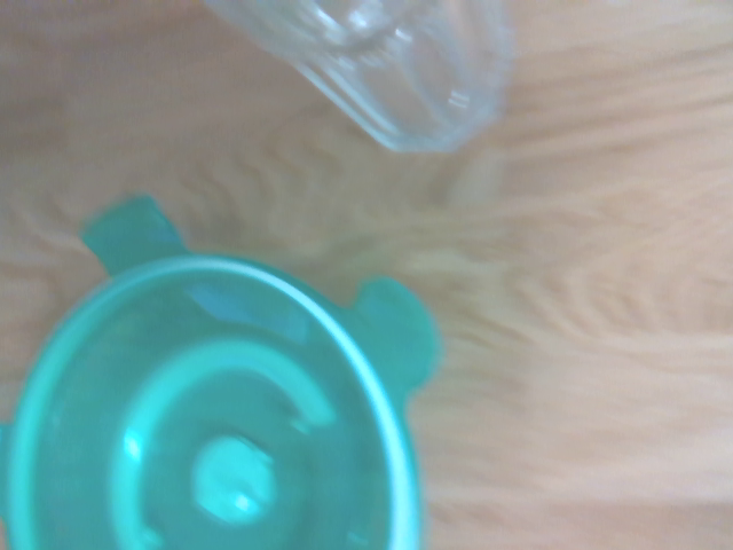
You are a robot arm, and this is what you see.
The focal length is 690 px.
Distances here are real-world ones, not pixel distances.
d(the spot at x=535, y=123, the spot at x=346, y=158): 7.1 cm.
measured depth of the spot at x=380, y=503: 24.0 cm.
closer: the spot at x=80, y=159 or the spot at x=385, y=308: The spot at x=385, y=308.
